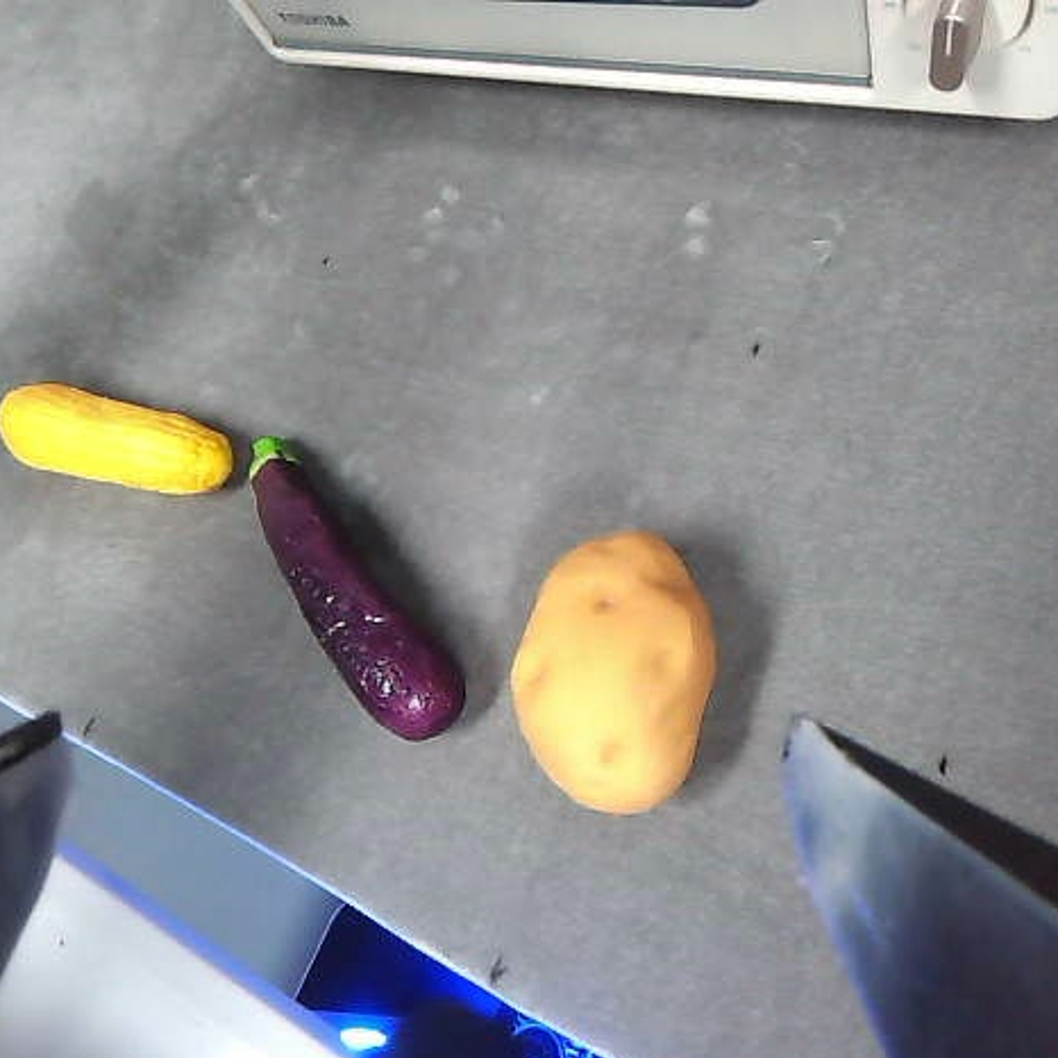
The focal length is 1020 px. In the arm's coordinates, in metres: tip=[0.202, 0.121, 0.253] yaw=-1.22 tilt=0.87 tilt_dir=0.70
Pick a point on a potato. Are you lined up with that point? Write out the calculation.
Potato: pixel (611, 675)
Going straight down, the gripper lands at: (696, 906)
Offset right in the picture ≈ -0.010 m
Offset up in the picture ≈ 0.063 m
Picture right, in the arm's axes = (cos(yaw), sin(yaw)) = (cos(-1.22), sin(-1.22)) = (0.344, -0.939)
Picture up, in the arm's axes = (-sin(yaw), cos(yaw)) = (0.939, 0.344)
Move = offset right · picture right + offset up · picture up = -0.010 · (0.344, -0.939) + 0.063 · (0.939, 0.344) = (0.056, 0.031) m
New position = tip + move = (0.202, 0.121) + (0.056, 0.031) = (0.258, 0.152) m
Length of the move = √(0.056² + 0.031²) = 0.064 m
Lined up (within 0.02 m)? 0.064 ≥ 0.02, so no
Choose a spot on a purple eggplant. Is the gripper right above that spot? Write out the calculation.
Purple eggplant: pixel (400, 675)
Going straight down, the gripper lands at: (696, 906)
Offset right in the picture ≈ -0.093 m
Offset up in the picture ≈ 0.079 m
Picture right, in the arm's axes = (cos(yaw), sin(yaw)) = (cos(-1.22), sin(-1.22)) = (0.344, -0.939)
Picture up, in the arm's axes = (-sin(yaw), cos(yaw)) = (0.939, 0.344)
Move = offset right · picture right + offset up · picture up = -0.093 · (0.344, -0.939) + 0.079 · (0.939, 0.344) = (0.042, 0.115) m
New position = tip + move = (0.202, 0.121) + (0.042, 0.115) = (0.244, 0.236) m
Length of the move = √(0.042² + 0.115²) = 0.122 m
Lined up (within 0.02 m)? 0.122 ≥ 0.02, so no
